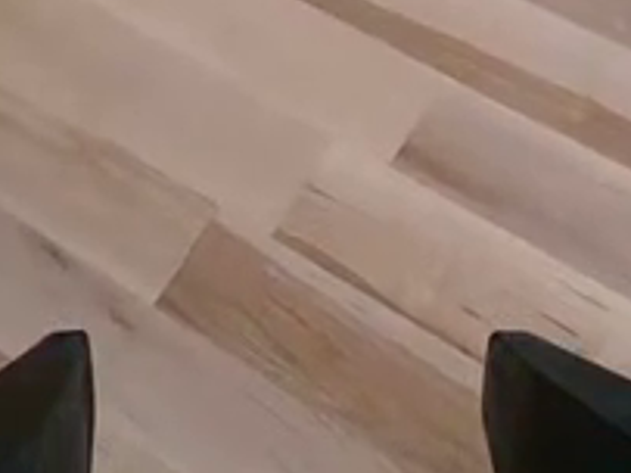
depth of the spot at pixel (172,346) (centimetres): 35.8
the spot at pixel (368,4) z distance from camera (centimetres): 40.2
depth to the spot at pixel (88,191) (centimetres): 37.8
